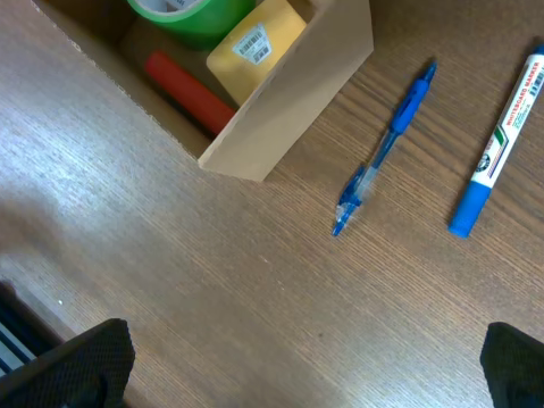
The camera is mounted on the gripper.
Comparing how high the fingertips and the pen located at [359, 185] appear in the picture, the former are lower.
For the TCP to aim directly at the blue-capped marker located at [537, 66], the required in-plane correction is 6 in to the right and 2 in up.
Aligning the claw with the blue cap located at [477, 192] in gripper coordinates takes 4 in to the right and 1 in down.
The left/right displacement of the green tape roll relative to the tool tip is 3 in to the left.
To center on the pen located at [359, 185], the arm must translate right.
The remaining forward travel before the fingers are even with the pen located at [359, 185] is 7 in.
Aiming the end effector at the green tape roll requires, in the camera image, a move up.
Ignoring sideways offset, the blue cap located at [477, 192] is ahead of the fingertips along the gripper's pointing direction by 6 in.
